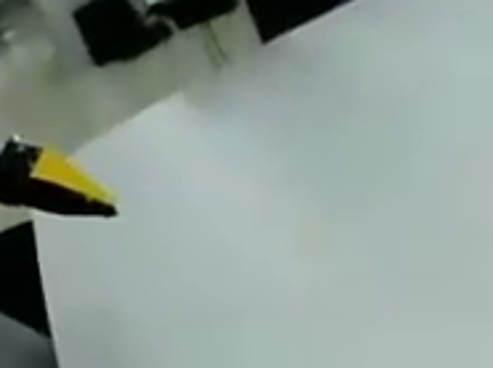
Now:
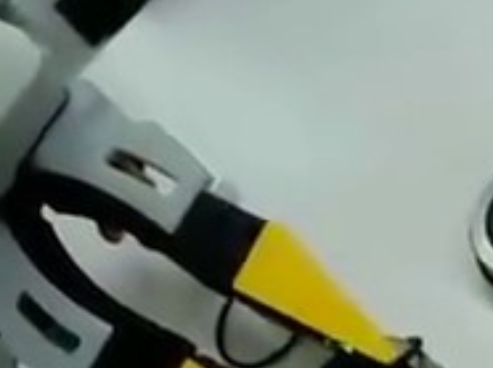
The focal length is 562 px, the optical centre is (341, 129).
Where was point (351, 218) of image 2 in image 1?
out of view
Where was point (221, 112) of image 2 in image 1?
[259, 260]
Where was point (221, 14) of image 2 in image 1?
[268, 140]
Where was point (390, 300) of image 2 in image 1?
out of view
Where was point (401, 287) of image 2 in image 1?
out of view
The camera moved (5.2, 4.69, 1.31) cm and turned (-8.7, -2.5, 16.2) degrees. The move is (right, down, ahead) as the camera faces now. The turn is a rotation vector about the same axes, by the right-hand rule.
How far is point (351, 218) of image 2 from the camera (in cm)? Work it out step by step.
In image 1: out of view, so can't triangulate
Depth by eye ~ 21.0 cm
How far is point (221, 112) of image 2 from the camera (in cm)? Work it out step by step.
In image 1: (259, 260)
Lens distortion: small
Without the rotation = (259, 260) rotated by (8.7, 2.5, -16.2) degrees = (312, 187)
Disparity in x = 312 - 221 = 91 px
Pixels from centre = 312 - 341 = -29 px
Depth = (focal length * move right - pixels from centre * move ahead) / disparity = (562 * 5.2 - (-29) * 1.31) / 91 = (2922.4 - (-37.99)) / 91 = 2960.39 / 91 = 32.5 cm
